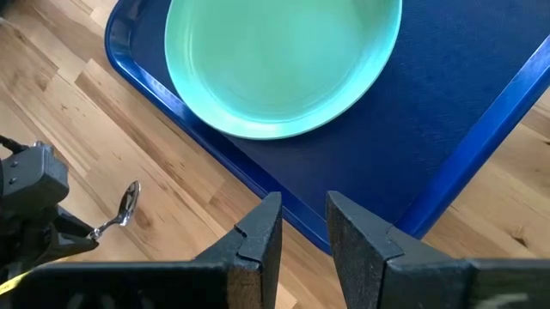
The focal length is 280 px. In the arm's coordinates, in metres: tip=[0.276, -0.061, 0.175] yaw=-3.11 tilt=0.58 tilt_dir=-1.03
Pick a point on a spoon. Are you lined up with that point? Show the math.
Spoon: pixel (129, 202)
Going straight down, the gripper lands at: (346, 197)
Gap right in the picture ≈ -0.263 m
Gap up in the picture ≈ -0.008 m
Picture right, in the arm's axes = (cos(yaw), sin(yaw)) = (cos(-3.11), sin(-3.11)) = (-1.000, -0.032)
Picture up, in the arm's axes = (-sin(yaw), cos(yaw)) = (0.032, -1.000)
Move = gap right · picture right + gap up · picture up = -0.263 · (-1.000, -0.032) + (-0.008) · (0.032, -1.000) = (0.263, 0.016) m
New position = tip + move = (0.276, -0.061) + (0.263, 0.016) = (0.539, -0.045) m
Length of the move = √(0.263² + 0.016²) = 0.263 m
Lined up (within 0.02 m)? 0.263 ≥ 0.02, so no
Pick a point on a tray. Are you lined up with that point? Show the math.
Tray: pixel (398, 154)
Going straight down, the gripper lands at: (346, 197)
Gap right in the picture ≈ 0.052 m
Gap up in the picture ≈ 0.041 m
Picture right, in the arm's axes = (cos(yaw), sin(yaw)) = (cos(-3.11), sin(-3.11)) = (-1.000, -0.032)
Picture up, in the arm's axes = (-sin(yaw), cos(yaw)) = (0.032, -1.000)
Move = gap right · picture right + gap up · picture up = 0.052 · (-1.000, -0.032) + 0.041 · (0.032, -1.000) = (-0.051, -0.043) m
New position = tip + move = (0.276, -0.061) + (-0.051, -0.043) = (0.225, -0.104) m
Length of the move = √((-0.051)² + (-0.043)²) = 0.067 m
Lined up (within 0.02 m)? 0.067 ≥ 0.02, so no
